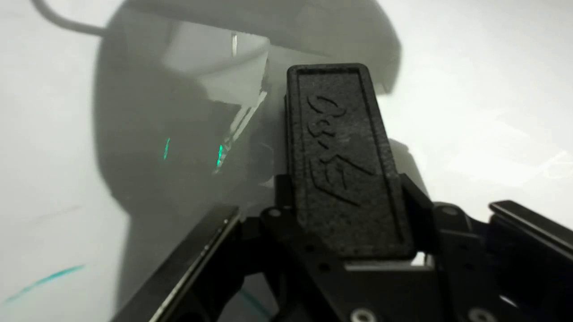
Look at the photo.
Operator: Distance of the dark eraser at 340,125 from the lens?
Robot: 16.2 centimeters
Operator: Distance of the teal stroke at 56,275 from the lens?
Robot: 14.6 centimeters
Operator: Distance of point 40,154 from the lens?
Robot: 17.1 centimeters
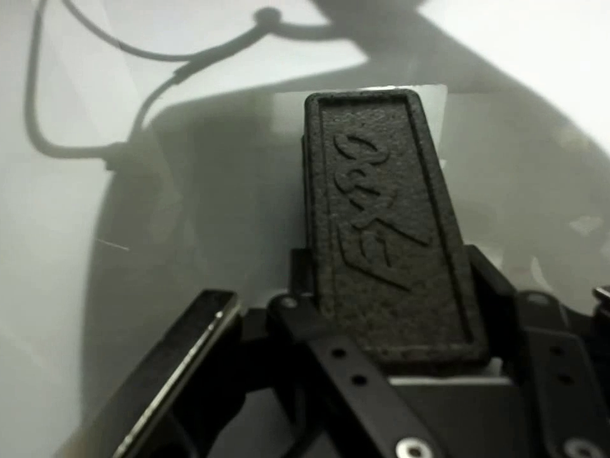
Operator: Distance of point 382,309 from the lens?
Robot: 13.6 centimeters
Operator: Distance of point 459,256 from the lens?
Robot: 14.3 centimeters
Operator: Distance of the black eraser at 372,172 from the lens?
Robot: 16.5 centimeters
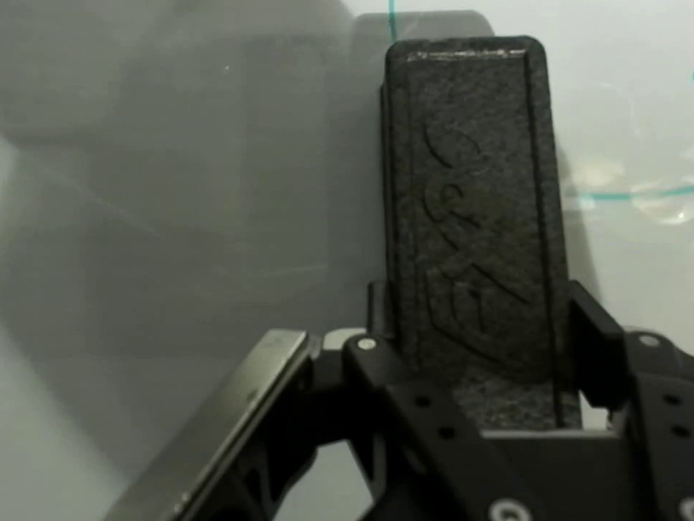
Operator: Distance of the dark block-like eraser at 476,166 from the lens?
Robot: 15.2 centimeters
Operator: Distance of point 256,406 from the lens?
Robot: 9.9 centimeters
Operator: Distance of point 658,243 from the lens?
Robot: 18.1 centimeters
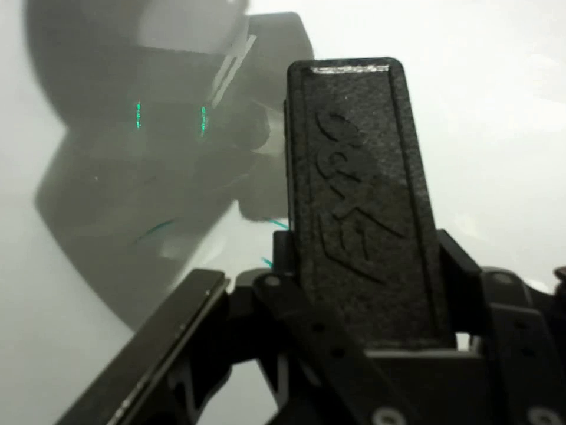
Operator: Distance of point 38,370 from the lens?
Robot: 23.9 centimeters
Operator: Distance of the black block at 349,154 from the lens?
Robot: 15.8 centimeters
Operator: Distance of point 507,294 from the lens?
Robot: 11.4 centimeters
